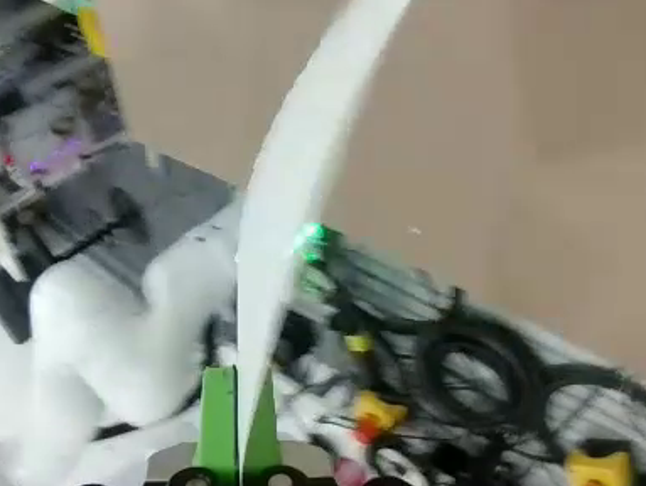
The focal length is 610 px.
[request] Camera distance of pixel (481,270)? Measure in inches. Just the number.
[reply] 21.0
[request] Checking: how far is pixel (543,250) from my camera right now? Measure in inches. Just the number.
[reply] 18.7
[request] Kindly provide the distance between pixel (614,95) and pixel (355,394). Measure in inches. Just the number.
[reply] 31.4
